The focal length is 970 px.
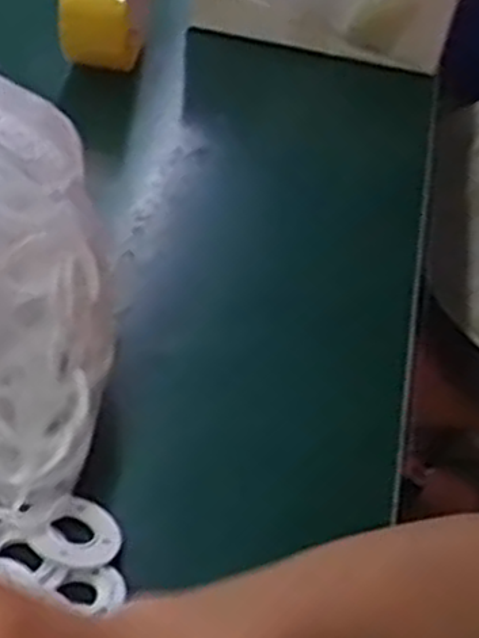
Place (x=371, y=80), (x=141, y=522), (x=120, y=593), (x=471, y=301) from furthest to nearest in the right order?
(x=471, y=301) > (x=371, y=80) > (x=141, y=522) > (x=120, y=593)

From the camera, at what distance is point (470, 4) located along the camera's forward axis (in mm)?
1164

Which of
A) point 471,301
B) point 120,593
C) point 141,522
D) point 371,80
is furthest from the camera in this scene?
point 471,301

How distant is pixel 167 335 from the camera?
550 millimetres

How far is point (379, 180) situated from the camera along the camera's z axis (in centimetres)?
74.5

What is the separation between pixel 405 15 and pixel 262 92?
0.123 metres

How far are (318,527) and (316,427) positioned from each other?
0.182ft

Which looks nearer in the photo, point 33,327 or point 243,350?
point 33,327

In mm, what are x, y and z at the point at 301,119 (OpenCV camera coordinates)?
(47, -153, 753)

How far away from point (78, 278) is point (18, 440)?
0.270 ft

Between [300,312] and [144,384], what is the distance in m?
0.113

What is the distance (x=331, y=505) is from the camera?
551 millimetres

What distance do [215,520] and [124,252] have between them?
0.559ft

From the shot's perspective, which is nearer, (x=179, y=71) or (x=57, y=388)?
(x=57, y=388)

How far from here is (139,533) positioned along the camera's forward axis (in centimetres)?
53.6

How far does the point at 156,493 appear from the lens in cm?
53.7

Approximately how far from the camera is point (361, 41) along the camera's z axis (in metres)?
0.726

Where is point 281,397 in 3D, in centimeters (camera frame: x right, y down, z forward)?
(2.3, 4.5, 56.0)

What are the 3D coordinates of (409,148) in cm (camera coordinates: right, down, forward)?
(12.4, -12.7, 73.4)

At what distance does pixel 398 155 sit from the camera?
73.7 cm

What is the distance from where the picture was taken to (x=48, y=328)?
44.0cm

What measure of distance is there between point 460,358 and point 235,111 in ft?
0.925
